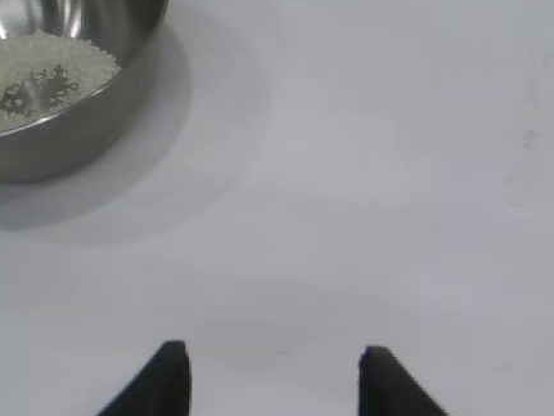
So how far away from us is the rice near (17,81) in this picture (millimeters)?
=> 433 mm.
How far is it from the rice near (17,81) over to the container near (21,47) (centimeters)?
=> 2.9 cm.
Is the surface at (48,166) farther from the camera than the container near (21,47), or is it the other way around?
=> The container near (21,47).
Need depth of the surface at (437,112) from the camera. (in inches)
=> 16.5 in.
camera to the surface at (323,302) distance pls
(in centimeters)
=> 35.0 cm.
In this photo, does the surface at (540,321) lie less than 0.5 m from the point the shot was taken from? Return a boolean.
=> True
